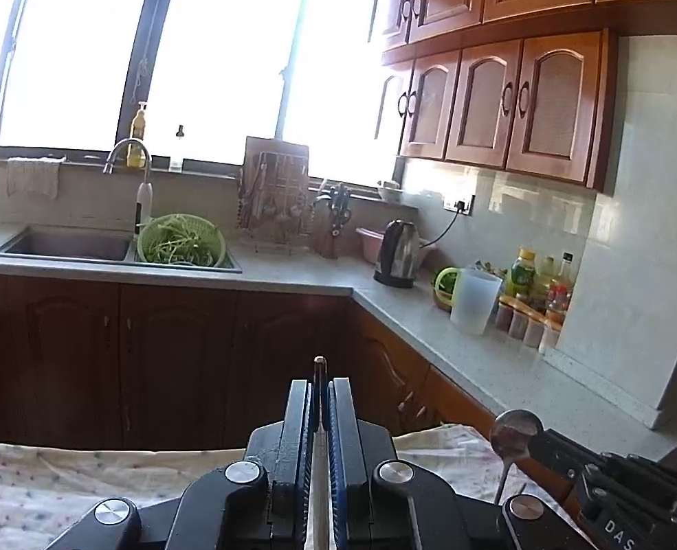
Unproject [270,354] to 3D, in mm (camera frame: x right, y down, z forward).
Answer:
(-214, 252, 1314)

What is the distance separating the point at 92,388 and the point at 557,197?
1.605 metres

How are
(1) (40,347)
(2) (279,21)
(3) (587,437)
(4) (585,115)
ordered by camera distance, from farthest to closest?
(2) (279,21) → (1) (40,347) → (4) (585,115) → (3) (587,437)

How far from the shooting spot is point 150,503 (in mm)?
420

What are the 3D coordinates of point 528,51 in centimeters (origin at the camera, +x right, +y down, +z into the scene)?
(56.3, -65.0, 102.6)

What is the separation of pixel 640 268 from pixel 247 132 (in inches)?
63.16

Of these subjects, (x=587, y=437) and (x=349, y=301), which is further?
(x=349, y=301)

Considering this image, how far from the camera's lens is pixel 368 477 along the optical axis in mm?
76

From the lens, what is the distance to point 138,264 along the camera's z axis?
114.8cm

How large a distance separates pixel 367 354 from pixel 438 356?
0.337 meters

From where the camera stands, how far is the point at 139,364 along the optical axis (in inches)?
45.44

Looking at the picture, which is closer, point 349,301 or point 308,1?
point 349,301

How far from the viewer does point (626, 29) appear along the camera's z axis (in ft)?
2.390

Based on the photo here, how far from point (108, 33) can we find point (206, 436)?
170.1 centimetres

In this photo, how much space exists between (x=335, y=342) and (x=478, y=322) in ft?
1.583

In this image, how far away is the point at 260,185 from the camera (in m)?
1.526

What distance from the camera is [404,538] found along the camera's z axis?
0.204 feet

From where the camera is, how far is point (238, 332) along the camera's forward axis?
1.252m

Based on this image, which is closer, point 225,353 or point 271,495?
point 271,495

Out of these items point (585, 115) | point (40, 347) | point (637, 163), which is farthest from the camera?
point (40, 347)

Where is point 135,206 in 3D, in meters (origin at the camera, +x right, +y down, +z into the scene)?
(-0.777, -0.269, 1.490)

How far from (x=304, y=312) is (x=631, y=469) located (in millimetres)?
1159

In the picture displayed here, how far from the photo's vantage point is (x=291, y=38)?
68.94 inches
